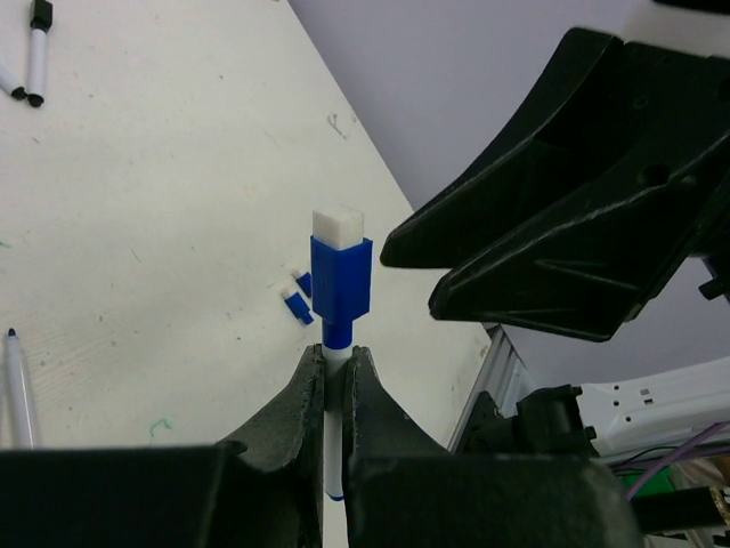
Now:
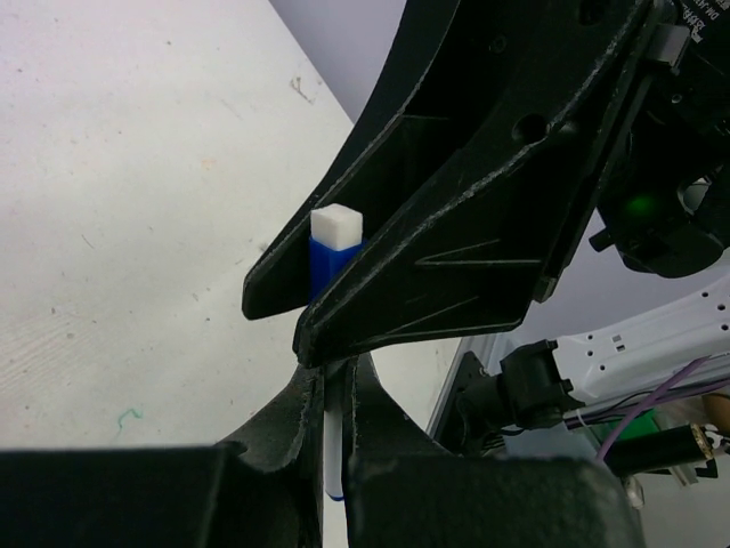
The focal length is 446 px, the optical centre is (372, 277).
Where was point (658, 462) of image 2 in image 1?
[673, 524]
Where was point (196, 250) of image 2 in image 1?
[232, 271]
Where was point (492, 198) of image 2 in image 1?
moved
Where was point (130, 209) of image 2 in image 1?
[176, 228]
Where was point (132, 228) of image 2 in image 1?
[177, 246]
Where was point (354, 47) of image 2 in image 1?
[389, 89]
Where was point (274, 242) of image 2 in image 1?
moved
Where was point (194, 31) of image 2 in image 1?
[244, 67]
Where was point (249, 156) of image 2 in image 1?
[286, 186]
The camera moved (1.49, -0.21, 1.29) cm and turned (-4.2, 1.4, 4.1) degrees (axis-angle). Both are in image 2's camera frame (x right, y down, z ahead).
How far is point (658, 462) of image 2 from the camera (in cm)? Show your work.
Match in image 1: (673, 524)
Lens distortion: small
Without the rotation = (673, 524) rotated by (4.2, -1.4, -4.1) degrees = (662, 459)
Disparity in x = 662 − 658 = 4 px, too small to triangulate
Depth by eye ≈ 85.3 cm
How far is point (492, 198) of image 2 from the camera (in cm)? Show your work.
Match in image 1: it moved, so can't triangulate
Depth by eye ≈ 12.0 cm
